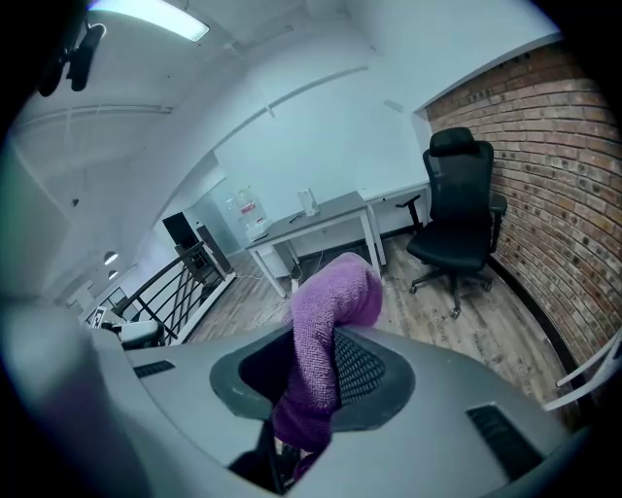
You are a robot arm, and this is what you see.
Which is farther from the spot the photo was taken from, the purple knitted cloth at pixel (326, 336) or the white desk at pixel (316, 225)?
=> The white desk.
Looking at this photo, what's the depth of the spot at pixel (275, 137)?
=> 4.9 feet.
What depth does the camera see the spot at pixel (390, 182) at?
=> 4.6 feet.
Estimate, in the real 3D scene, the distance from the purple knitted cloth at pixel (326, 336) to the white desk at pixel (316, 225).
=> 3.7 feet.
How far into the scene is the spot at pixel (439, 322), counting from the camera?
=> 2.4 feet.
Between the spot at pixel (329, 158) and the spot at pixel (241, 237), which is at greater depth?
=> The spot at pixel (241, 237).
